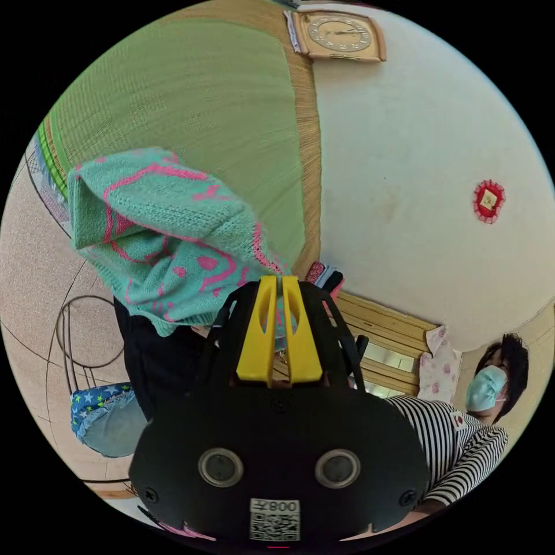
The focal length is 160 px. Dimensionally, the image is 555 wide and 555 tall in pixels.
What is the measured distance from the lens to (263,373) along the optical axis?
0.207 ft

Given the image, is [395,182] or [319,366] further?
[395,182]

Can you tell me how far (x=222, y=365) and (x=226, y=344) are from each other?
11mm

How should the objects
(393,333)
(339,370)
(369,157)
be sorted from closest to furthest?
(339,370) < (369,157) < (393,333)

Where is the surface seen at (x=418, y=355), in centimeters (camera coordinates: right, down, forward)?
(128.8, 67.2, 108.9)

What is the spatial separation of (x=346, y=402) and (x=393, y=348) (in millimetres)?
1641

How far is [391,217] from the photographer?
715 mm

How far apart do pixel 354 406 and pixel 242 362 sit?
1.93 inches

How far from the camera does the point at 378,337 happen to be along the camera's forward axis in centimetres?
129.6

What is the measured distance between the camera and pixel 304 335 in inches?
3.08

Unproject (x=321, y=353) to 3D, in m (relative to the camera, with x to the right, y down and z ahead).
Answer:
(0.019, 0.032, 0.070)

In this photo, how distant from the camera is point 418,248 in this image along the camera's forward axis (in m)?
0.752

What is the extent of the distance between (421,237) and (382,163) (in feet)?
1.543

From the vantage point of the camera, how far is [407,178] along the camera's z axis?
0.508 m

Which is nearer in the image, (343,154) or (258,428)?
(258,428)

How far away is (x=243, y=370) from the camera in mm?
64

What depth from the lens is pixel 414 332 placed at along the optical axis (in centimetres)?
119.3

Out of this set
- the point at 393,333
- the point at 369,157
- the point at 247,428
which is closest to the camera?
the point at 247,428

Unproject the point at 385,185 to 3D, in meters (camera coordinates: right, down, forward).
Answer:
(0.507, -0.467, 0.603)

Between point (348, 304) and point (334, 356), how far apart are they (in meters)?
1.604

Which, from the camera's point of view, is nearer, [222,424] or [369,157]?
[222,424]

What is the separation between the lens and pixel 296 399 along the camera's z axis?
4.9 cm

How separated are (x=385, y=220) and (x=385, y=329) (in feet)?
3.406
